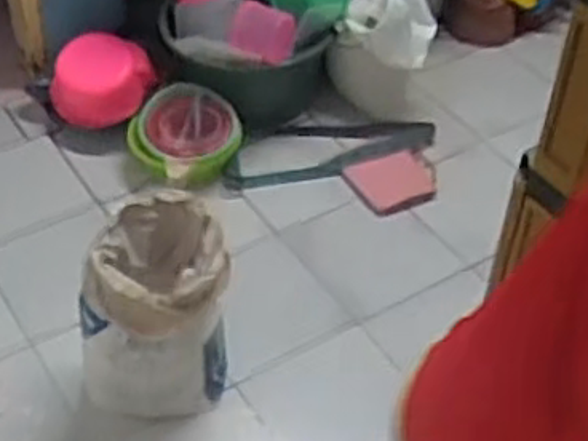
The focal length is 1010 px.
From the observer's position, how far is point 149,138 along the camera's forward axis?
227.0cm

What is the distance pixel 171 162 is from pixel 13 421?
778 millimetres

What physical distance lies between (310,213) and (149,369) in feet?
2.23

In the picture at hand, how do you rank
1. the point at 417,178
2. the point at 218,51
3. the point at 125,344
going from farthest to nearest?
1. the point at 417,178
2. the point at 218,51
3. the point at 125,344

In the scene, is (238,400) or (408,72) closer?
(238,400)

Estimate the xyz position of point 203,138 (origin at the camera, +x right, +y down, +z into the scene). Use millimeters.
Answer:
(-212, -193, 2340)

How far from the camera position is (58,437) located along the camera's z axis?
1810 mm

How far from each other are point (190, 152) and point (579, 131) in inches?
58.72

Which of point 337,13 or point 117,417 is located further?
point 337,13

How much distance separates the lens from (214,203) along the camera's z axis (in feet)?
7.08

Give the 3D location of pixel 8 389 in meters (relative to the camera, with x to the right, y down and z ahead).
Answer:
(-0.524, 0.310, 1.817)

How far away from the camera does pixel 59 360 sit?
190.9 centimetres

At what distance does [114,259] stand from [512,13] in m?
1.57

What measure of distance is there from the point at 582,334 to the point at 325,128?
7.194 feet

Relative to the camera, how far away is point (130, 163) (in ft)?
7.85

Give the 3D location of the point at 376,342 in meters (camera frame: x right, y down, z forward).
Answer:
(0.168, 0.253, 2.117)

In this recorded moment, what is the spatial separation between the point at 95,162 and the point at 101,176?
0.04m

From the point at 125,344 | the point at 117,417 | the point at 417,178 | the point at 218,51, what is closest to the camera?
the point at 125,344

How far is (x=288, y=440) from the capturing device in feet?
6.40

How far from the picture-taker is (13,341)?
83.60 inches

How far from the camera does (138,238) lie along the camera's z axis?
65.41 inches

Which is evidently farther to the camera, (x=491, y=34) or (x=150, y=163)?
(x=491, y=34)

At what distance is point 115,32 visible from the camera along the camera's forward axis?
93.39 inches
